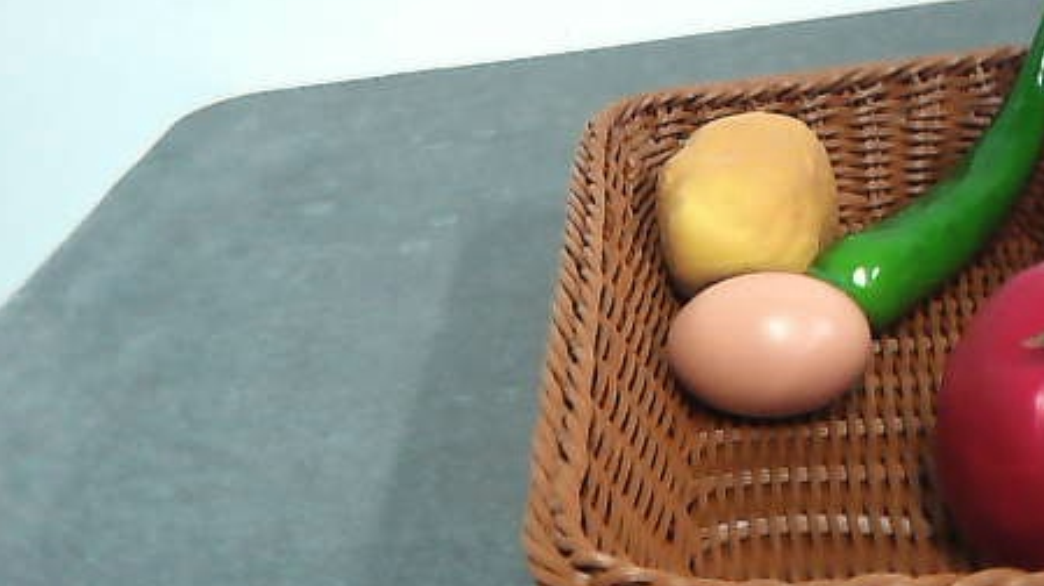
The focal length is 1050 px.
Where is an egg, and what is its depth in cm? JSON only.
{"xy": [770, 342], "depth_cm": 30.2}
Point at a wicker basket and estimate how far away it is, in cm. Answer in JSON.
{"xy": [782, 559], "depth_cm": 27.7}
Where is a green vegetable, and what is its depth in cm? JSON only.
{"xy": [889, 263], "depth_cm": 34.3}
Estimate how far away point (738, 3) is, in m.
0.686
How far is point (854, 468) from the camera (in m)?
0.303
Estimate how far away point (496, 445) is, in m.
0.352
